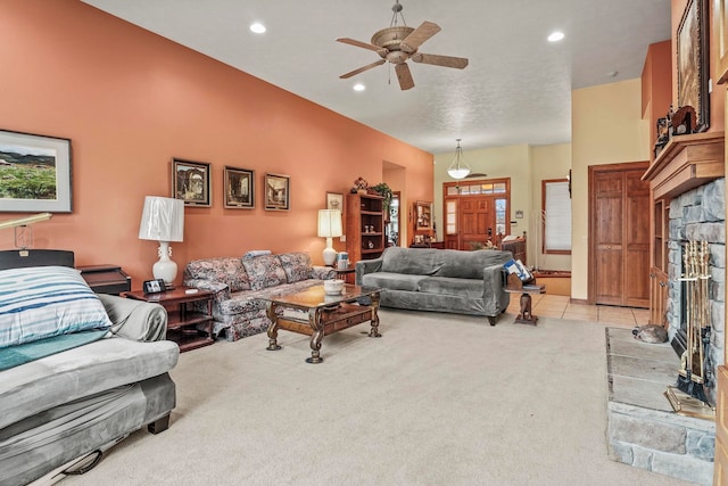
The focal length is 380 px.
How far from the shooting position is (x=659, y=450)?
5.95ft

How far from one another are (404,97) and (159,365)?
5.16m

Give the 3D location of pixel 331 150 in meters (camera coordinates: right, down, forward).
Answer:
(-0.56, -1.60, 6.64)

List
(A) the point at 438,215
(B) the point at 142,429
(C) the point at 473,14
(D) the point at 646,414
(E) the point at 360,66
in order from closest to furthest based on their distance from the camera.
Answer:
1. (D) the point at 646,414
2. (B) the point at 142,429
3. (C) the point at 473,14
4. (E) the point at 360,66
5. (A) the point at 438,215

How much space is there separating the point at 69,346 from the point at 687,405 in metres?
3.16

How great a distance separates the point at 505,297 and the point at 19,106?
5291 millimetres

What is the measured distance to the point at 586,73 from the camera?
16.7ft

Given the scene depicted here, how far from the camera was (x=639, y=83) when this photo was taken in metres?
5.28

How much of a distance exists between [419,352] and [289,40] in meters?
3.55

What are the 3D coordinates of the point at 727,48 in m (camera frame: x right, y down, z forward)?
(1.28, -0.68, 1.34)

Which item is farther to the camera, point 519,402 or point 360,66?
point 360,66

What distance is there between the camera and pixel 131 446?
2.02 m

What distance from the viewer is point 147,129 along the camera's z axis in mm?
4016

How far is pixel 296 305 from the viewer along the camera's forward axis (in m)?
3.39

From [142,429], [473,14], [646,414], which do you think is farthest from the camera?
[473,14]

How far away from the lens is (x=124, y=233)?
3.83 meters

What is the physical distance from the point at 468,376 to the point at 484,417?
650 millimetres

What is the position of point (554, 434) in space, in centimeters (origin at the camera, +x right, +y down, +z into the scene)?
(106, 106, 212)

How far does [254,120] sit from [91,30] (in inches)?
77.6

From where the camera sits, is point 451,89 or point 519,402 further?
point 451,89

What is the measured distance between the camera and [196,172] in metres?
4.49

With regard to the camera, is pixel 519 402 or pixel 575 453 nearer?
pixel 575 453

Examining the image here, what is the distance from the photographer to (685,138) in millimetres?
1792
